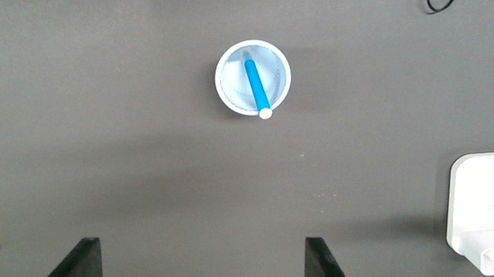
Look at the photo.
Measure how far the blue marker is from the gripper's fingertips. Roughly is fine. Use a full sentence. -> The gap between the jaw tips and the blue marker is about 27 centimetres.
